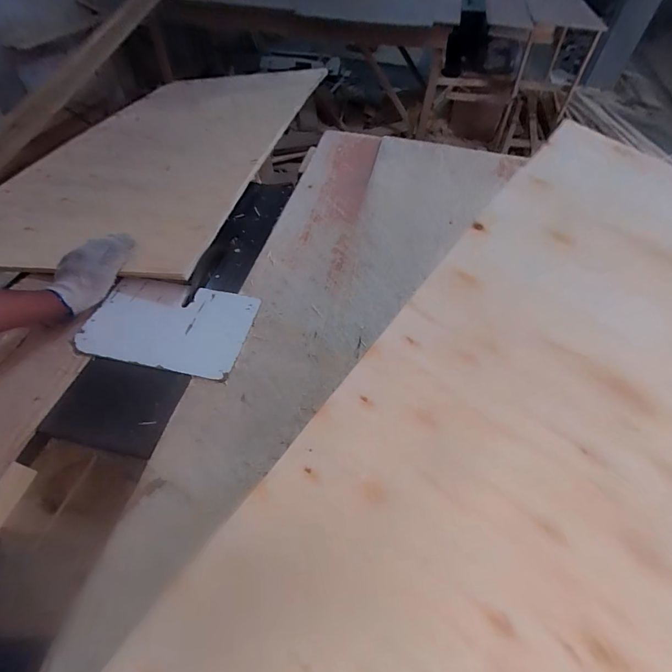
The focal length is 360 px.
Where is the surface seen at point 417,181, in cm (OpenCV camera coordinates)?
(19.3, -36.6, 86.6)

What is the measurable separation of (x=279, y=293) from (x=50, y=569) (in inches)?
42.65

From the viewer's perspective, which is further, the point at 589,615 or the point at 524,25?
the point at 524,25

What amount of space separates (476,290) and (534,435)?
0.17m

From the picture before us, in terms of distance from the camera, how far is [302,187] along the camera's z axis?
84.8 cm

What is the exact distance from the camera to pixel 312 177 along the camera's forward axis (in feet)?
2.86

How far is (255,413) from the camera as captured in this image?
49.6cm

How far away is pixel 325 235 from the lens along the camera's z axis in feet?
2.44

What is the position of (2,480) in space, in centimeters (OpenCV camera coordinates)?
(-39.1, 16.9, 42.8)

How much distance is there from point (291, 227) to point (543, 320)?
51.3cm

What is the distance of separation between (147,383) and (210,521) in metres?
0.21

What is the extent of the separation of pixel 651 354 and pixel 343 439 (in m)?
0.36

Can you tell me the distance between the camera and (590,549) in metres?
0.33

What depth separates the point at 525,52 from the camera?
208.9 cm

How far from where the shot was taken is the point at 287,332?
584mm

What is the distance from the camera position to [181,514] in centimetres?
42.1

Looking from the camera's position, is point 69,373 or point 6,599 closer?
point 69,373

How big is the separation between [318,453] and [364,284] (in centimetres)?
37.0

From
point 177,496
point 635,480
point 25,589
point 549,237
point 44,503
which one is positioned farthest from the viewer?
point 44,503

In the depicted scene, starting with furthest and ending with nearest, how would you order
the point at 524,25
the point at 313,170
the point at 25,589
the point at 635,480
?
1. the point at 524,25
2. the point at 25,589
3. the point at 313,170
4. the point at 635,480

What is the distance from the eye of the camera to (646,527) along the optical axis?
340 millimetres

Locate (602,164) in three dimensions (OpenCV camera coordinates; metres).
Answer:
(0.384, -0.248, 0.525)

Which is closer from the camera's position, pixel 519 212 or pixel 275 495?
pixel 275 495
